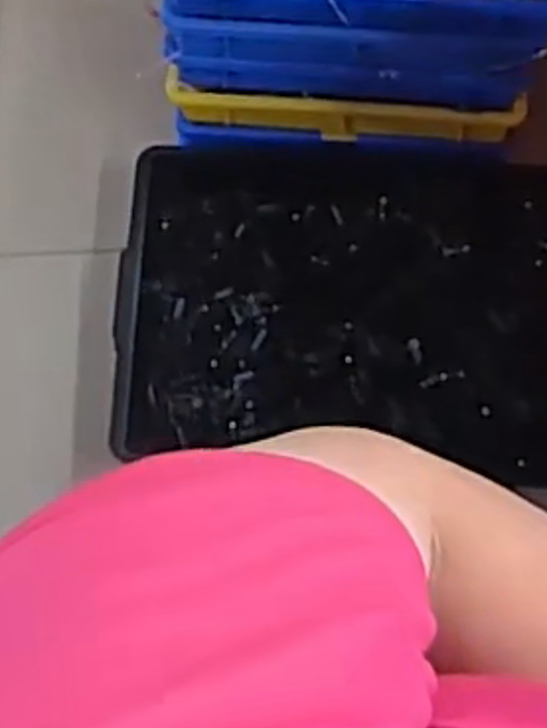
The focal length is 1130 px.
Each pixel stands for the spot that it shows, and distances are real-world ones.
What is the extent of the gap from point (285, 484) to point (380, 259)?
93.1cm

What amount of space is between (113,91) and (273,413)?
42.4 centimetres

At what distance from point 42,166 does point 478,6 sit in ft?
1.864

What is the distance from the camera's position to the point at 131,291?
1151 millimetres

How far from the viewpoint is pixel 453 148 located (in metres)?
1.197

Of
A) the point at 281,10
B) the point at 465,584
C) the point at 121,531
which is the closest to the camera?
the point at 121,531

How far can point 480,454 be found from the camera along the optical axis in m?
1.109

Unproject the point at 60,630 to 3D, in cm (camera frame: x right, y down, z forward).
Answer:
(-3.8, 4.6, 21.0)

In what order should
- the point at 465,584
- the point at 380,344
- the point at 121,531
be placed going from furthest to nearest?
the point at 380,344 → the point at 465,584 → the point at 121,531

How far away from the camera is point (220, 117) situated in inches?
45.04

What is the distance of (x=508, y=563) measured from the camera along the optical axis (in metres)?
0.358

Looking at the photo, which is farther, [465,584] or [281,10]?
[281,10]

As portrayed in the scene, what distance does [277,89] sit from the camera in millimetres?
1095

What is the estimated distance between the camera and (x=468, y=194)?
1180 millimetres

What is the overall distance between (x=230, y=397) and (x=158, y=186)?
247 millimetres

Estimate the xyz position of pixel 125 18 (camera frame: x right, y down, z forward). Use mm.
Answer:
(-177, -411, 1304)

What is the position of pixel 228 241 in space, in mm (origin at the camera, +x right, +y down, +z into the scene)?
(-50, -135, 1229)

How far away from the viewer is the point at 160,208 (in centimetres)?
122.5

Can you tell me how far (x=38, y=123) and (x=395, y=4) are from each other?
1.709ft

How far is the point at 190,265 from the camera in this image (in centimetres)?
122.5

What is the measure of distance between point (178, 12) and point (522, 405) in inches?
19.65

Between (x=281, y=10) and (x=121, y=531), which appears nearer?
(x=121, y=531)
